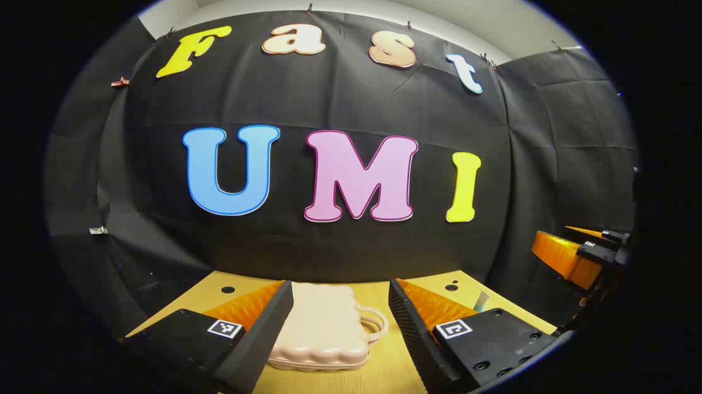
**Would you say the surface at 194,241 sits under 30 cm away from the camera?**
no

